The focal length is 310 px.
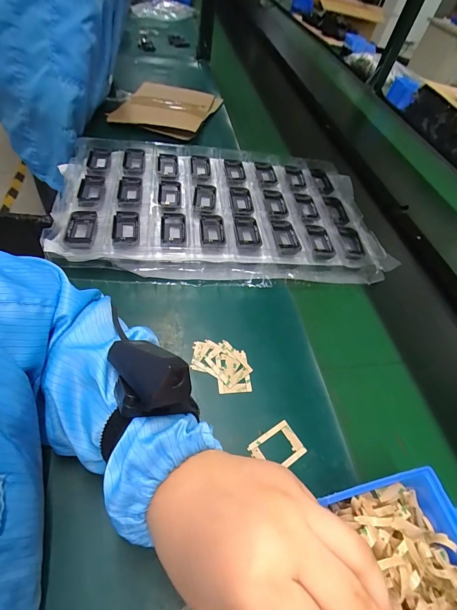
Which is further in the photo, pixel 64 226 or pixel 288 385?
pixel 64 226

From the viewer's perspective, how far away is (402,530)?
249 mm

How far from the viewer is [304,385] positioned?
380 millimetres

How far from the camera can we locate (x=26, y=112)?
24.95 inches

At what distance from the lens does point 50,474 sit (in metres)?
0.295

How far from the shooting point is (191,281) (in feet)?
1.517

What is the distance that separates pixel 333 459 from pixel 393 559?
105 millimetres

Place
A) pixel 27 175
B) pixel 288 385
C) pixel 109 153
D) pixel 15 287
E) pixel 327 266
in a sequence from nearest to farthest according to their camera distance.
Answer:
pixel 15 287 < pixel 288 385 < pixel 327 266 < pixel 109 153 < pixel 27 175

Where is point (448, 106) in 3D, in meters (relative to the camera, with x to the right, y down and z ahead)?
(0.628, -0.568, 0.879)

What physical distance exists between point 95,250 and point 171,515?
13.74 inches

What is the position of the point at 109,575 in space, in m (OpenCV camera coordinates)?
(-0.100, 0.226, 0.257)

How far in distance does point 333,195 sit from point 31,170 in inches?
27.43

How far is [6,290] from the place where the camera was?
23.7cm

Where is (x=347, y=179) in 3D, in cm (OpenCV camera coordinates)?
(25.3, -26.6, 65.3)

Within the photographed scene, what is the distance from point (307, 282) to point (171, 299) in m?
0.221

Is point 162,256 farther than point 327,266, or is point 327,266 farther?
point 327,266

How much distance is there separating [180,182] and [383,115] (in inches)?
35.90

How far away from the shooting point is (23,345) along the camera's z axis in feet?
0.778

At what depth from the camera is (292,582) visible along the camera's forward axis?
14.0cm

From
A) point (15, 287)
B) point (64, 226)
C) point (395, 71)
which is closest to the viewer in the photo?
point (15, 287)

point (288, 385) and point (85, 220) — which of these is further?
point (85, 220)

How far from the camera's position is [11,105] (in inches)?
25.47

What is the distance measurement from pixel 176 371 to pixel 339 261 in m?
0.374
